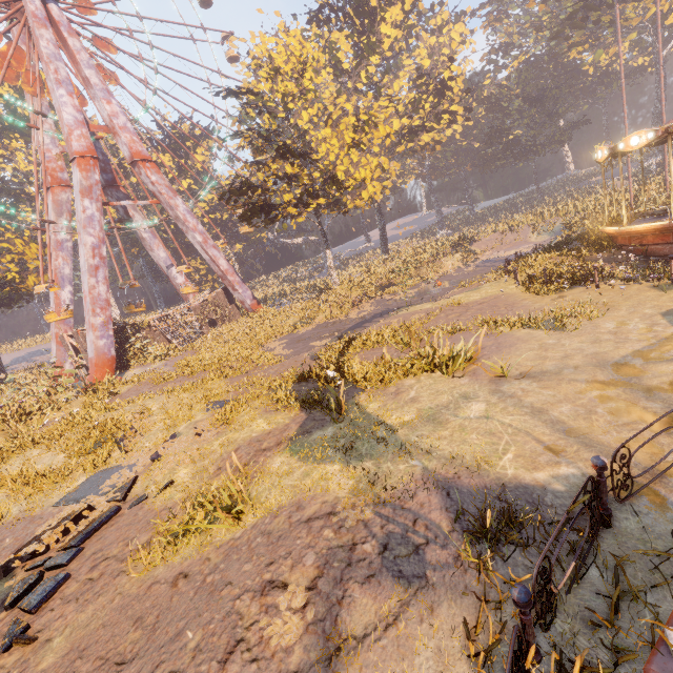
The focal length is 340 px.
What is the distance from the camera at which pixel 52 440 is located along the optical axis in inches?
498

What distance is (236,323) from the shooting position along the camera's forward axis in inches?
1241

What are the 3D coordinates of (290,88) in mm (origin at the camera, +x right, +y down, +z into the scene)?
(-3279, -17754, 24125)

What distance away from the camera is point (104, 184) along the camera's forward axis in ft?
99.7

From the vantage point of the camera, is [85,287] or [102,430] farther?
[85,287]

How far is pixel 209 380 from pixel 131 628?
31.1 ft

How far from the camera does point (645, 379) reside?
22.0 feet

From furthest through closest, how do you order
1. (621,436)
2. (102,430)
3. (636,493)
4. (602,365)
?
(102,430)
(602,365)
(621,436)
(636,493)

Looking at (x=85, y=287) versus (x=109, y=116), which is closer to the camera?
(x=85, y=287)

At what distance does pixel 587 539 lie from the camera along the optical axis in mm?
4039

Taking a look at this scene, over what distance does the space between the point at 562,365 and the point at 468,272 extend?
811 inches

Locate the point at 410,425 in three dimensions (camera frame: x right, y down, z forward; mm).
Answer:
(1590, 1906, 7219)

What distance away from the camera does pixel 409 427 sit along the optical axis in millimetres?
7145

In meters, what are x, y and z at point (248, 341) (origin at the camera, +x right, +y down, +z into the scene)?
(-6.07, 0.33, 23.28)

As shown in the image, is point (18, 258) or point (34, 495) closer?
point (34, 495)

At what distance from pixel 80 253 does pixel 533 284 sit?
92.9 feet

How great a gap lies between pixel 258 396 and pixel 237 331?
733 inches

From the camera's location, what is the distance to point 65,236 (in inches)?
1091

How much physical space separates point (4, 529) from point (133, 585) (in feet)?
19.1

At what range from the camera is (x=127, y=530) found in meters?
6.98

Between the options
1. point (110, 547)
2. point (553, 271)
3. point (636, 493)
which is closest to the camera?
point (636, 493)

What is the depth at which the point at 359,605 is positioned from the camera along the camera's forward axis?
3.88 metres

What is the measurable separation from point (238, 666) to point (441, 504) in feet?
10.0
